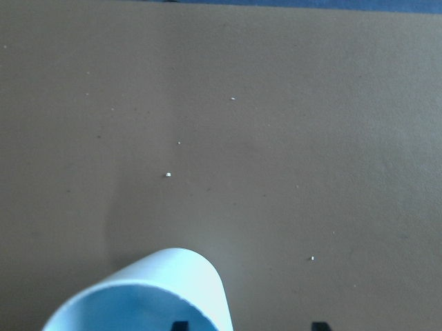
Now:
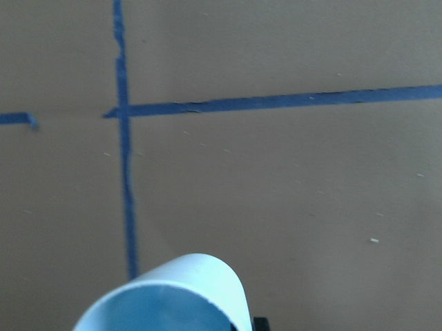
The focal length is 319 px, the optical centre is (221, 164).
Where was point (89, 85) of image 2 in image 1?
out of view
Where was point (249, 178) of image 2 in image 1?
[30, 85]
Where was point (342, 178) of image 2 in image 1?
[142, 94]
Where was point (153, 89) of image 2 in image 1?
out of view
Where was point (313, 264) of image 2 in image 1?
[97, 201]
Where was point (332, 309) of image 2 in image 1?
[115, 261]
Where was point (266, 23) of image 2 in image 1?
out of view
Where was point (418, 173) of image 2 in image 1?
[233, 97]
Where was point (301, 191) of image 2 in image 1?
[92, 107]
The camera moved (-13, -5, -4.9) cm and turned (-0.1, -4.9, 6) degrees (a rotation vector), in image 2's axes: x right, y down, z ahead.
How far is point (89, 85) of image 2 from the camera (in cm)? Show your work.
In image 1: out of view, so can't triangulate
Estimated depth ≈ 27.6 cm
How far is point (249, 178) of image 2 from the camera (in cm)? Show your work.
In image 1: (30, 85)
Lens distortion: small
With the camera's turn undone = (30, 85) rotated by (0.1, 4.9, -6) degrees = (58, 106)
Disparity in x = 58 − 249 = -191 px
Pixels from centre = 58 − 221 = -163 px
Depth = (focal length × move right − pixels from centre × move ahead) ÷ disparity = (319 × (-13) − (-163) × (-4.9)) ÷ (-191) = (-4147 − 798.7) ÷ (-191) = -4945.7 ÷ (-191) = 25.9 cm
